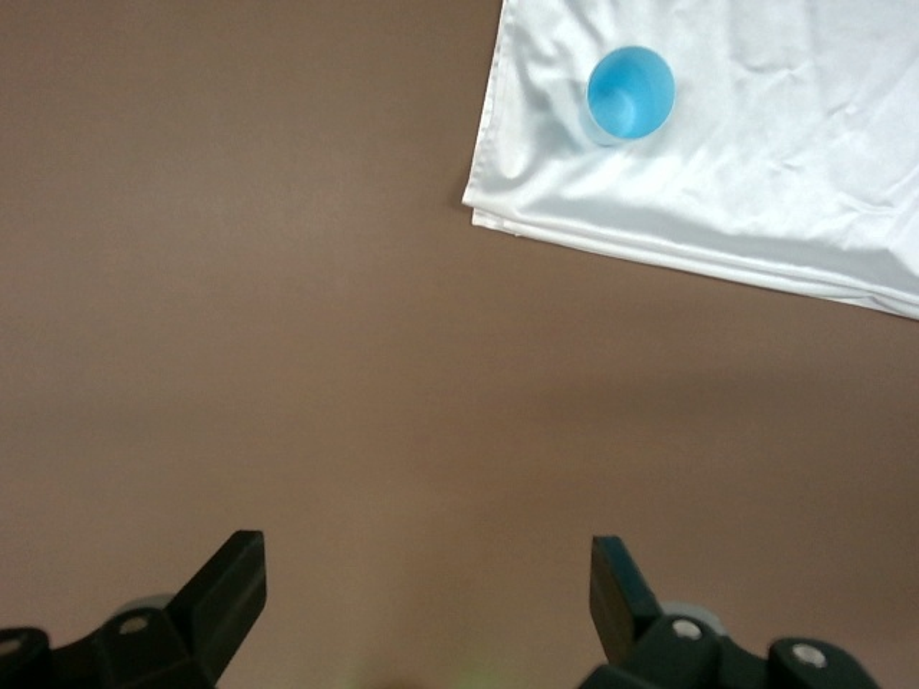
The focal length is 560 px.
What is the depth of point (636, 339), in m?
0.592
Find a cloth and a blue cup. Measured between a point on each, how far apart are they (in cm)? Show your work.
Cloth: pixel (777, 180), depth ≈ 55.7 cm
Blue cup: pixel (629, 86), depth ≈ 52.9 cm
Offset in the image plane ≈ 17.7 cm
Depth offset = 55.7 − 52.9 = 2.8 cm
Straight-line distance = √(offset in the image plane² + depth offset²) = √(17.7² + 2.8²) = 17.9 cm
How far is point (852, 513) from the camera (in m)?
0.626
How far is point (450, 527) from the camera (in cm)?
63.5
